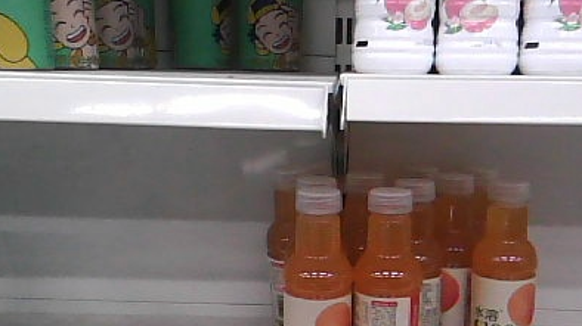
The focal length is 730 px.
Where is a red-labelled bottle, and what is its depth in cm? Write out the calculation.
Location: (318, 273)
Opposite edges: (286, 292), (351, 294)
Size in the image = sqrt((351 - 286)^2 + (294 - 292)^2) = 65 px
Actual size ≈ 5.8 cm
Depth = focal length * actual size / size in the image = 730 * 5.8 / 65 = 65.1 cm
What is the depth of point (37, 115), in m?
0.483
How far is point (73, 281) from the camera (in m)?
0.887
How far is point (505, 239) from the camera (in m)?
0.705
